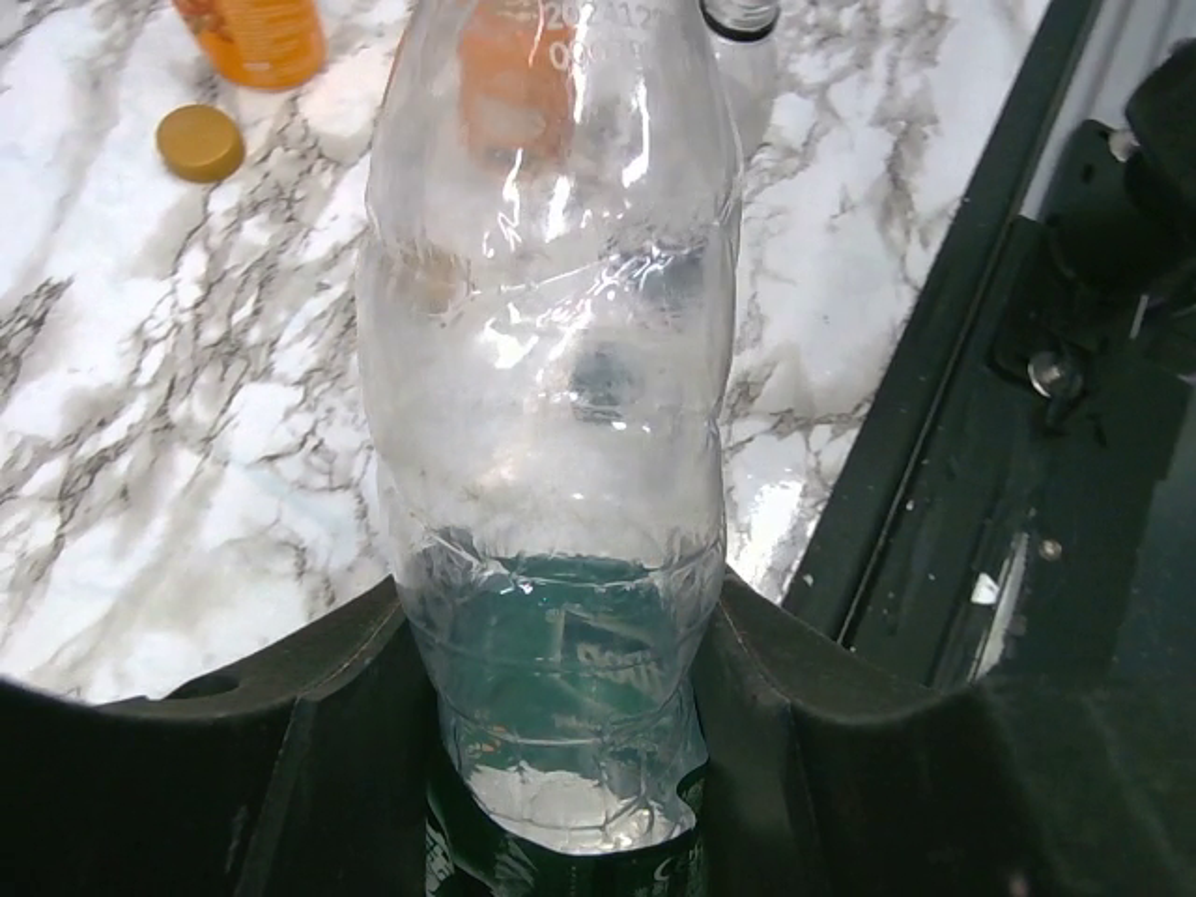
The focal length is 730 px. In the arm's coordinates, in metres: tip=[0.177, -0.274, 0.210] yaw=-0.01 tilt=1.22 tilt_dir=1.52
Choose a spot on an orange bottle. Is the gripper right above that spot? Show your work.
Orange bottle: pixel (264, 45)
Spot straight below the gripper: (571, 549)
Gap right in the picture ~ -0.149 m
Gap up in the picture ~ 0.288 m
Picture right, in the arm's axes = (cos(yaw), sin(yaw)) = (cos(-0.01), sin(-0.01)) = (1.000, -0.010)
Picture up, in the arm's axes = (-sin(yaw), cos(yaw)) = (0.010, 1.000)
Move = gap right * picture right + gap up * picture up = -0.149 * (1.000, -0.010) + 0.288 * (0.010, 1.000) = (-0.146, 0.289) m
Goal = tip + move = (0.177, -0.274) + (-0.146, 0.289) = (0.031, 0.015) m
Length of the move = sqrt((-0.146)**2 + 0.289**2) = 0.324 m
Lined up (within 0.02 m)? 0.324 >= 0.02, so no
